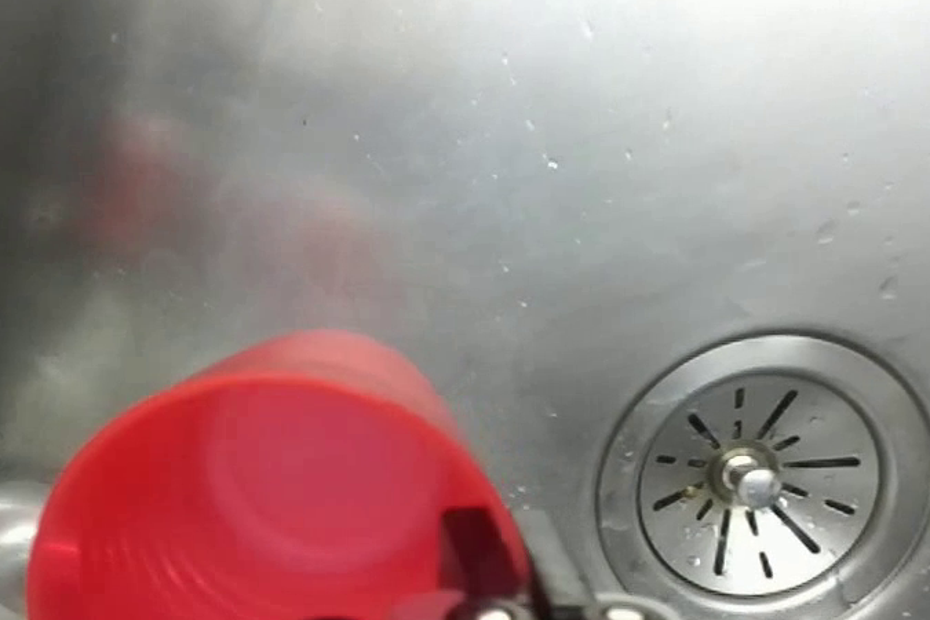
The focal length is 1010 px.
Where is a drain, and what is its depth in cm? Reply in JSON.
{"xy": [769, 469], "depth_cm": 34.2}
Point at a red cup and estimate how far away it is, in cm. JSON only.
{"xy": [243, 510], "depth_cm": 22.8}
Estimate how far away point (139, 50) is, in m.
0.313
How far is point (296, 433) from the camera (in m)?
0.225
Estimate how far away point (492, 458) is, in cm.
34.8
